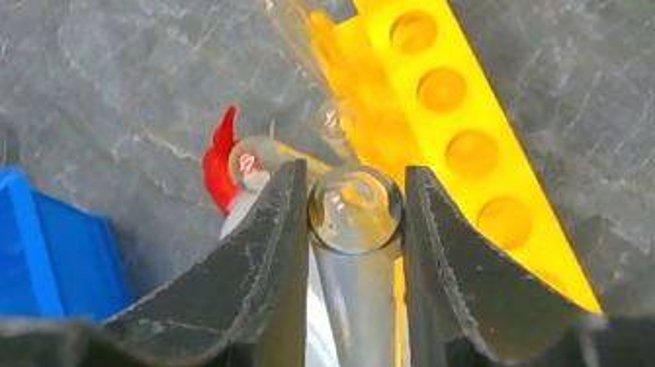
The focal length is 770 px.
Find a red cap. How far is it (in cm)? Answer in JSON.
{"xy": [214, 164], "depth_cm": 39.7}
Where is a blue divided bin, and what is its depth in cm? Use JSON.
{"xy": [2, 248], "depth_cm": 41.4}
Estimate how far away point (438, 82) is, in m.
0.335
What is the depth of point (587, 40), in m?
0.421
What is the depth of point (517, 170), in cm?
30.9
